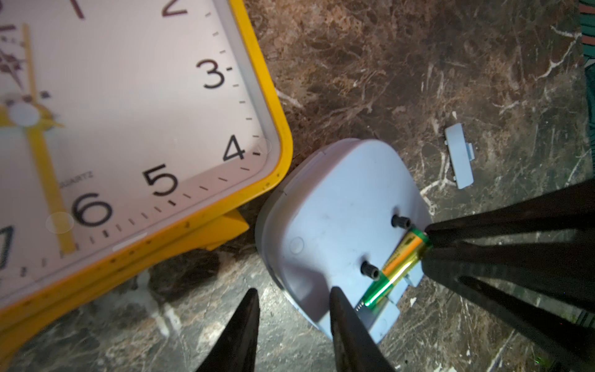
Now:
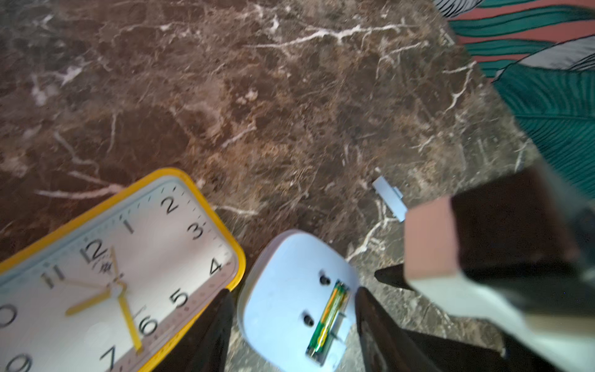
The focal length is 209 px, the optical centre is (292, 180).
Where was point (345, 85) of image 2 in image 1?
out of view
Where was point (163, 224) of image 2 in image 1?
[151, 31]
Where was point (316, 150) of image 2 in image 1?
[396, 51]
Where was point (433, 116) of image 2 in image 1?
[525, 77]
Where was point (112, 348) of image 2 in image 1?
[10, 228]
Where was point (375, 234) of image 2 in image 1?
[429, 193]
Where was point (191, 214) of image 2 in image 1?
[210, 40]
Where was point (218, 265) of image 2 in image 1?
[239, 149]
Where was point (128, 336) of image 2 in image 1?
[46, 216]
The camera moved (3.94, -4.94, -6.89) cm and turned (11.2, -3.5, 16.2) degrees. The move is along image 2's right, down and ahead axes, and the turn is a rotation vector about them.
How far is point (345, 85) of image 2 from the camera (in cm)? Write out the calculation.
Match in image 1: out of view, so can't triangulate
Depth by eye ≈ 28.9 cm
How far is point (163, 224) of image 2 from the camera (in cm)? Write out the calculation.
Match in image 1: (151, 31)
Lens distortion: small, but non-square pixels can throw off triangulation
Depth by eye ≈ 15.4 cm
